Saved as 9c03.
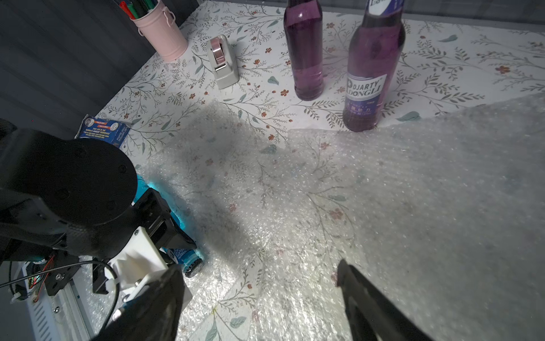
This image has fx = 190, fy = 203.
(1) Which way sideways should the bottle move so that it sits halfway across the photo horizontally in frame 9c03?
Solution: left
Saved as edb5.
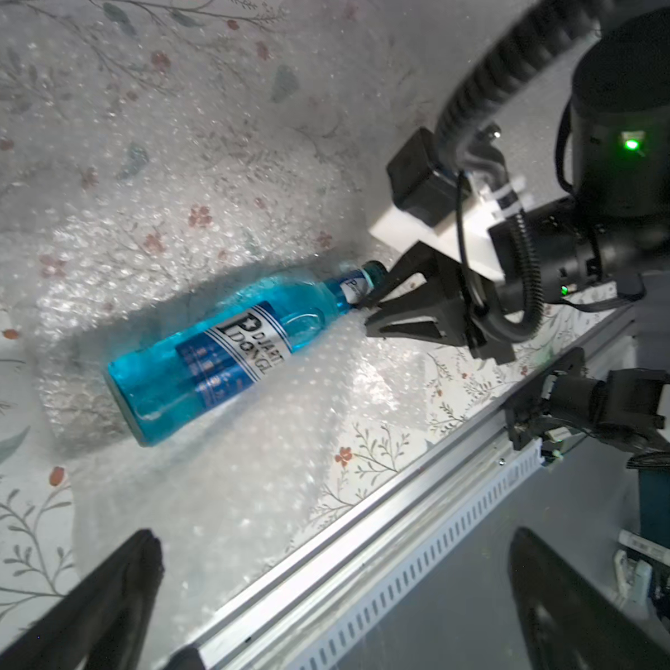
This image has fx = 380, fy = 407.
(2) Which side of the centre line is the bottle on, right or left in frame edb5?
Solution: left
